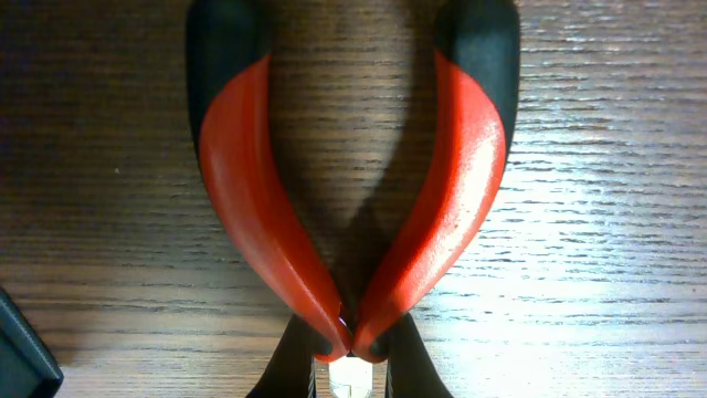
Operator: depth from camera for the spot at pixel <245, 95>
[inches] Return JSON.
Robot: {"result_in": 2.2}
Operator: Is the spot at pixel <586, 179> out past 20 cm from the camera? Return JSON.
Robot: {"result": false}
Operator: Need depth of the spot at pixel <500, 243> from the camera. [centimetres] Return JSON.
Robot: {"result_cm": 8.4}
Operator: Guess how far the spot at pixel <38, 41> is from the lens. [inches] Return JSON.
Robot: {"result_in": 2.3}
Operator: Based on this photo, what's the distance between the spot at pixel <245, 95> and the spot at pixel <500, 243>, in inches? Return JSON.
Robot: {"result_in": 2.5}
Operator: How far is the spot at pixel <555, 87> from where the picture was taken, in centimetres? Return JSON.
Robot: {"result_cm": 6.3}
